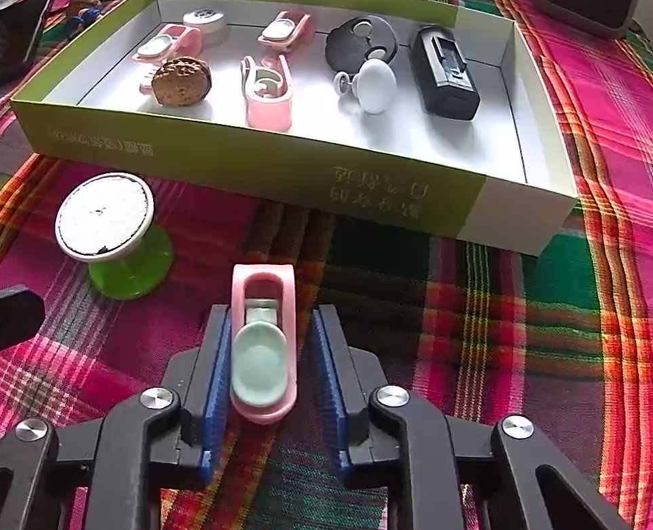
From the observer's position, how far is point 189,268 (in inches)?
5.59

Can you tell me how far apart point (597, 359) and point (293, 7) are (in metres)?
0.247

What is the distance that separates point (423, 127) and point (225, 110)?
0.097m

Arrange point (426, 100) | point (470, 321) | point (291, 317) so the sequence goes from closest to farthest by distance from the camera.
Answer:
point (291, 317) < point (470, 321) < point (426, 100)

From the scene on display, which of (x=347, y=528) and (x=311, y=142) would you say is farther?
(x=311, y=142)

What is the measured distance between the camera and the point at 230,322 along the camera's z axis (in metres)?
0.112

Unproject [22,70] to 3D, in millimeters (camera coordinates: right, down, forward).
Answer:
(-212, -133, 210)

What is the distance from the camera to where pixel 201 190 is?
161 millimetres

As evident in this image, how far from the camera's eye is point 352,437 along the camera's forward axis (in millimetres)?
77

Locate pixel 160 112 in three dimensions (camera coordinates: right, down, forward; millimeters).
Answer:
(-82, -75, 184)

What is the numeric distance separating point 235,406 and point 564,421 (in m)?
0.108

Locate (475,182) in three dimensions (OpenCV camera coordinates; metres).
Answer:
(0.050, -0.026, 0.128)

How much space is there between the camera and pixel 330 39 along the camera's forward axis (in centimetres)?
21.0

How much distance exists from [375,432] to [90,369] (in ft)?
0.313

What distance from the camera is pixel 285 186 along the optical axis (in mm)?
150

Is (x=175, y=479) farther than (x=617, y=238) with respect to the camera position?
No

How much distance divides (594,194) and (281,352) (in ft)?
0.554

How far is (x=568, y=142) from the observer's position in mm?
196

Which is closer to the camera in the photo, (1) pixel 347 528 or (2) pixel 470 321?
(1) pixel 347 528

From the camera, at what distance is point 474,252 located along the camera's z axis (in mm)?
153

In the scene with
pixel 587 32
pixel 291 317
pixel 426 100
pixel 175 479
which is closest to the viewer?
pixel 175 479

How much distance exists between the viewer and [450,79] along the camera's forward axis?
0.591 feet

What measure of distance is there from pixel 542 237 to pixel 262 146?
109 mm
